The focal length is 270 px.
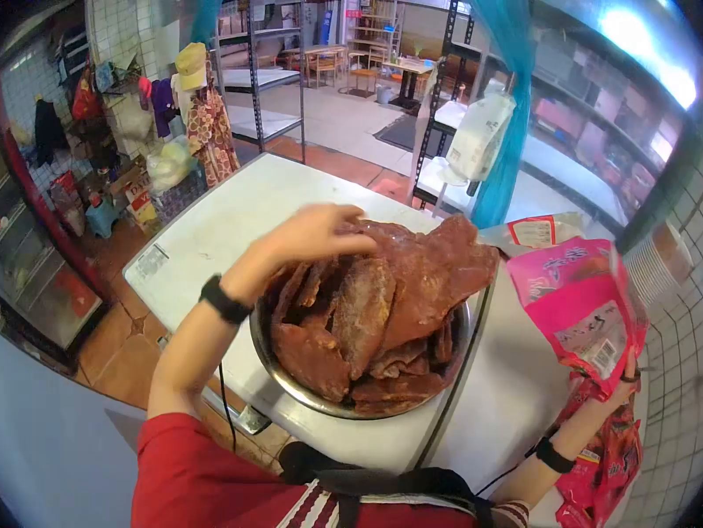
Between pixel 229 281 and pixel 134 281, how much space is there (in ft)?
1.896

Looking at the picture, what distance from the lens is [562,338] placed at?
8.58 inches

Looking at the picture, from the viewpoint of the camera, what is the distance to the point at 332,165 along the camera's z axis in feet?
7.651

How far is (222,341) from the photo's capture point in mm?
251

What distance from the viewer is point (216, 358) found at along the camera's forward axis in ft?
0.805

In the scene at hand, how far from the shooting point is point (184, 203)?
1595 mm

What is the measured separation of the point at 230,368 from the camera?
0.468 meters

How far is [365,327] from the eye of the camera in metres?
0.320

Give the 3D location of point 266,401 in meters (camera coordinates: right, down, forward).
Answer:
(-0.156, 0.252, 0.435)

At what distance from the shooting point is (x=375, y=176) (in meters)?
2.284

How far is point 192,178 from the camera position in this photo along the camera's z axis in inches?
61.81

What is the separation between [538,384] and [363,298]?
50.6 centimetres

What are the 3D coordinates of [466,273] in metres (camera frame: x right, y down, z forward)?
(0.144, 0.011, 0.319)

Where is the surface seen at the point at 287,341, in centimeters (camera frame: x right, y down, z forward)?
(-8.4, 10.2, 34.1)
